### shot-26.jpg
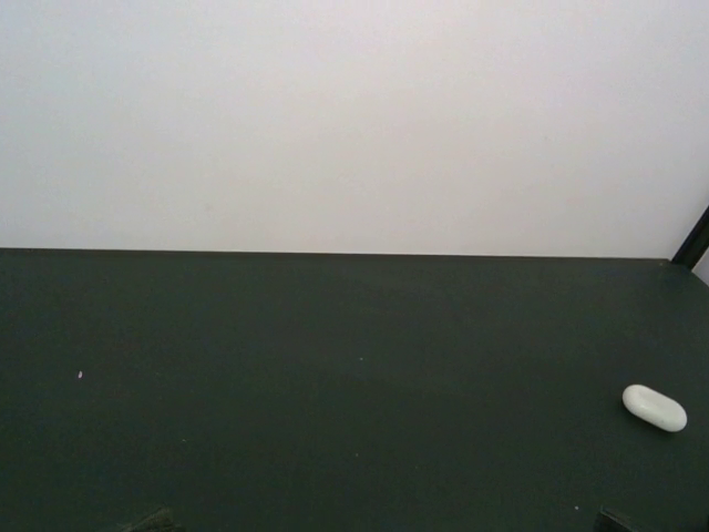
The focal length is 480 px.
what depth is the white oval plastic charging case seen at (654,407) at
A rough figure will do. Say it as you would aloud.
fifty centimetres
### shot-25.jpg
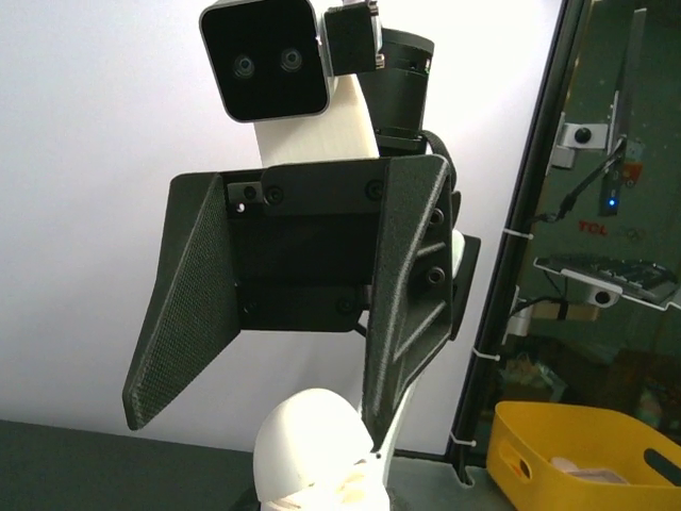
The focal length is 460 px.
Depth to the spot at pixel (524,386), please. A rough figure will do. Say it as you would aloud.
two hundred eighty-two centimetres
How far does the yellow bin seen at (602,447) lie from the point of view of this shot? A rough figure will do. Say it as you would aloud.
eighty-six centimetres
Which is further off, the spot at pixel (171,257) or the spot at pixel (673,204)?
the spot at pixel (673,204)
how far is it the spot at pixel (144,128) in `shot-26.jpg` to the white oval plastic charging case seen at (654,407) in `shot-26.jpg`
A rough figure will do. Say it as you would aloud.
sixty-three centimetres
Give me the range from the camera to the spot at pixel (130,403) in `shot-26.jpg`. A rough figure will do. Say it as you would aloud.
forty-four centimetres
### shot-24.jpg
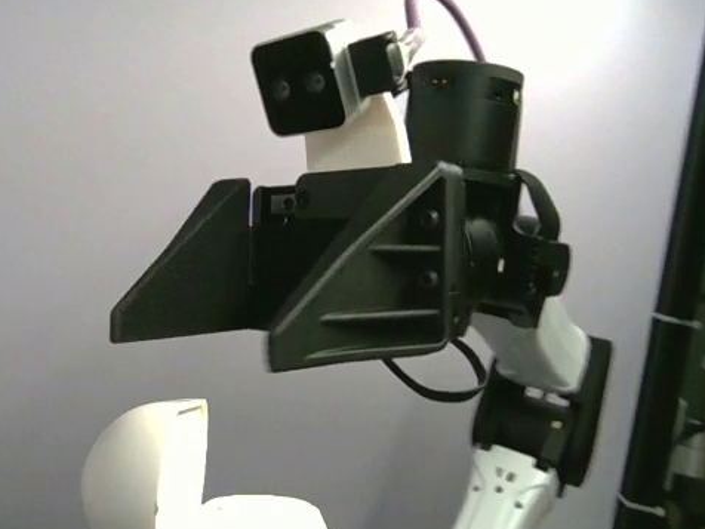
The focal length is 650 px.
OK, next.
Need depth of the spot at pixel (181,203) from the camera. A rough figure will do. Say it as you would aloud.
seventy-five centimetres
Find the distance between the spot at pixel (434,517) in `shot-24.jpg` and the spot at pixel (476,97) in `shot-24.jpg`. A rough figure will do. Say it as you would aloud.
fifty-nine centimetres
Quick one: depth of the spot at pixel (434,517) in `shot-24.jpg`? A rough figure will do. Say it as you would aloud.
seventy-eight centimetres
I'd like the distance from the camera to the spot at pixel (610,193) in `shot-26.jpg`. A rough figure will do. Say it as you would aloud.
seventy-three centimetres
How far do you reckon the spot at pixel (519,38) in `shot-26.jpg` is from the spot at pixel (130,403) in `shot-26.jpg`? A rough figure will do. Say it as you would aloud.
fifty-seven centimetres
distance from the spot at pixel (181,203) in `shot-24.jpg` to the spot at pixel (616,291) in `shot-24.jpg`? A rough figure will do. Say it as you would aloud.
fifty centimetres
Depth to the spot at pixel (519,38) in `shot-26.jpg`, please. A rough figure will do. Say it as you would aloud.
fifty-six centimetres
